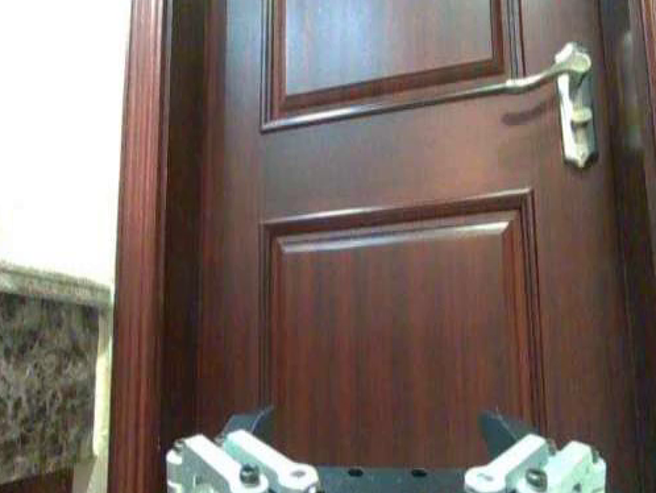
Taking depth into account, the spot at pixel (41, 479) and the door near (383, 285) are 56.0 cm apart.
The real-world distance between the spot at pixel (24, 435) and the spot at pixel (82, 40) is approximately 52.4 cm.
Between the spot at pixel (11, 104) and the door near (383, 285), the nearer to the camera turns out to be the door near (383, 285).
